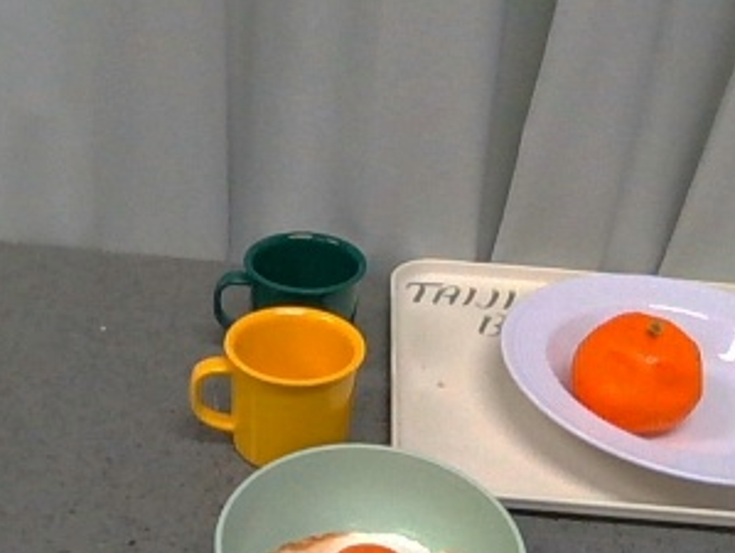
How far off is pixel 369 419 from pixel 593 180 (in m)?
0.252

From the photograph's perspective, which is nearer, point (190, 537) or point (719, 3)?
point (190, 537)

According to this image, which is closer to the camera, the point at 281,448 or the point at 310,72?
the point at 281,448

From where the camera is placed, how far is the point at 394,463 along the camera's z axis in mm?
478

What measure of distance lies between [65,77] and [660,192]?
1.428 feet

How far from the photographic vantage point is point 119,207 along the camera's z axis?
74.9cm

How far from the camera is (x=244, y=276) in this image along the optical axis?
609 mm

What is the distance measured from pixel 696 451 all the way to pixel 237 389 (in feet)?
0.926

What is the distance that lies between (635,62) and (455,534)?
36.2 centimetres

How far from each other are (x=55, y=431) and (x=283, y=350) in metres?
0.142

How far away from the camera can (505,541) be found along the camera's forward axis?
17.12 inches

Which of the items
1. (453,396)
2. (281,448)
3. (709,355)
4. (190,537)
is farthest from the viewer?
(709,355)

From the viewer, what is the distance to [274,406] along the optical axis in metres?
0.517

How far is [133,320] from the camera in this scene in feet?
2.217

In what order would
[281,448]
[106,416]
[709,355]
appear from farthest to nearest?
[709,355] → [106,416] → [281,448]

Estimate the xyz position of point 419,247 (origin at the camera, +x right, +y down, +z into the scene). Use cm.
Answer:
(3.8, -2.1, 75.9)

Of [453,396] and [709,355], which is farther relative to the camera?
[709,355]

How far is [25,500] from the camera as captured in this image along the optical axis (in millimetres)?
502

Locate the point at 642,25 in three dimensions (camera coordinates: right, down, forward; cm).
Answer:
(17.6, -15.9, 66.4)

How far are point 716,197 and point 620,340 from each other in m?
0.188

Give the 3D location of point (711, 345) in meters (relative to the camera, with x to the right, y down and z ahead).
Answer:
(0.239, 0.049, 0.699)

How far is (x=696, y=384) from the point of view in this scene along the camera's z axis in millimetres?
585

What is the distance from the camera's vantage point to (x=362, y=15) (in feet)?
2.226
